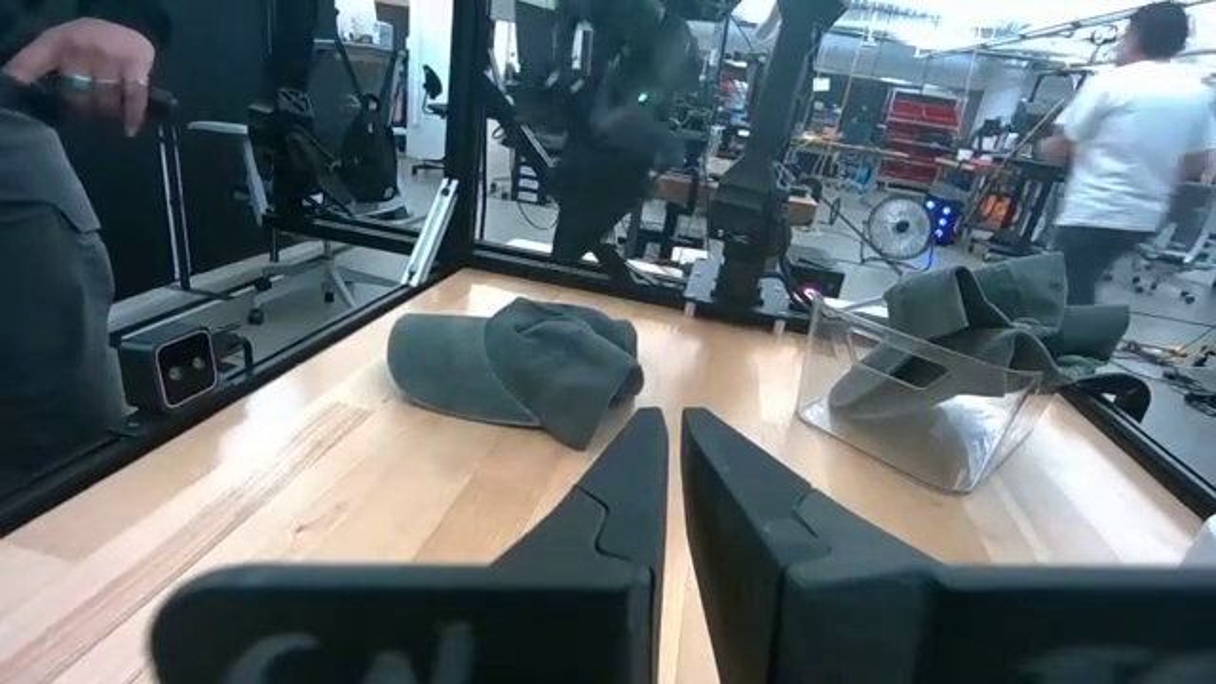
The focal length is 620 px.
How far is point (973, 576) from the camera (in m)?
0.036
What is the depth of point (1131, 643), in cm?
3.5
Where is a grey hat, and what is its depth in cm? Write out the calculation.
Position in the image: (534, 367)
Edge pixels: (500, 422), (531, 302)
Size in pixels = sqrt((531 - 500)^2 + (422 - 302)^2) = 124 px
True size ≈ 9.9 cm
Depth = focal length * true size / size in pixels = 620 * 9.9 / 124 = 49.5 cm
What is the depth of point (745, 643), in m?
0.073
